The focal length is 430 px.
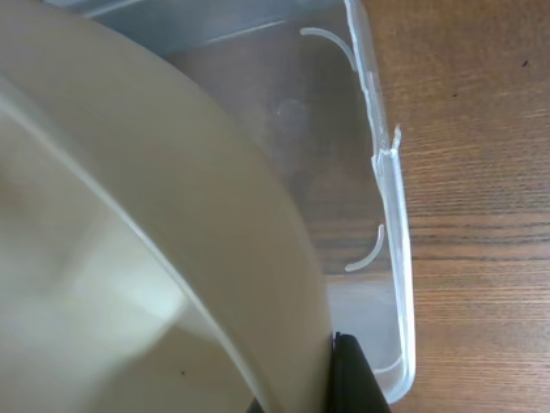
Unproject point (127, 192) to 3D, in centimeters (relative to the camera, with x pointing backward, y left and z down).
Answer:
(-6.3, 2.1, -0.2)

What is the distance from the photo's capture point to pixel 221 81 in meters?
0.26

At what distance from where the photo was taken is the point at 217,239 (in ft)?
0.24

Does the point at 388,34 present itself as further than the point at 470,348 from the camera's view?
No

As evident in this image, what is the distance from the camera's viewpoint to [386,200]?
0.25 metres

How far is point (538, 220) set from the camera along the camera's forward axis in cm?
22.0

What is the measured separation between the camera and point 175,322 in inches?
6.08

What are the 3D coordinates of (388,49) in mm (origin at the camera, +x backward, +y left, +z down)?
(-221, -61, -84)

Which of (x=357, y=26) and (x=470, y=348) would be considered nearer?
(x=357, y=26)

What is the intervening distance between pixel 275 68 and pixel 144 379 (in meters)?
0.17

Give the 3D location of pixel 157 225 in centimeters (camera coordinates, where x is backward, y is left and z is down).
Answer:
(-6.4, 1.7, 0.3)

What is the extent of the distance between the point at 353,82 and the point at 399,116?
0.104 ft

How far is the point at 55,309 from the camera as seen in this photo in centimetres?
16.1

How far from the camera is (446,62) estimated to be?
0.699 ft

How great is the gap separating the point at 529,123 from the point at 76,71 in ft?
0.70

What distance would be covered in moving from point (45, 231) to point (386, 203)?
173 mm

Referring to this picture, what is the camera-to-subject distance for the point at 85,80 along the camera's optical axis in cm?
7.1

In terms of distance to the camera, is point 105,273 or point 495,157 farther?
point 495,157

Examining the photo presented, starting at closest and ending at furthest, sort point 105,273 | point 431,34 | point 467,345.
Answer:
point 105,273, point 431,34, point 467,345

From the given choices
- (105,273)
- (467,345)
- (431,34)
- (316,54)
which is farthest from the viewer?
(467,345)

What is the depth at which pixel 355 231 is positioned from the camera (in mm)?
258

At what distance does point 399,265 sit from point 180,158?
8.15 inches

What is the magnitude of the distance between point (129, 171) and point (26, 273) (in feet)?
0.38
